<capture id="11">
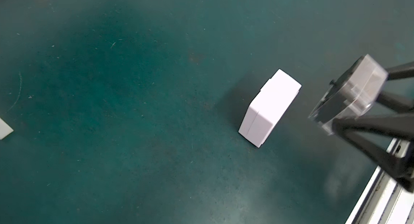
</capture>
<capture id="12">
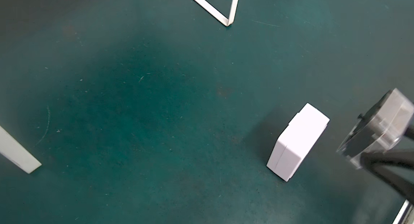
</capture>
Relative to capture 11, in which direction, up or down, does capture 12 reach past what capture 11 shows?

up

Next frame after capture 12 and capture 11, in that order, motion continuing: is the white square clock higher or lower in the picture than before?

higher

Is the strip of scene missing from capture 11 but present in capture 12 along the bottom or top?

top

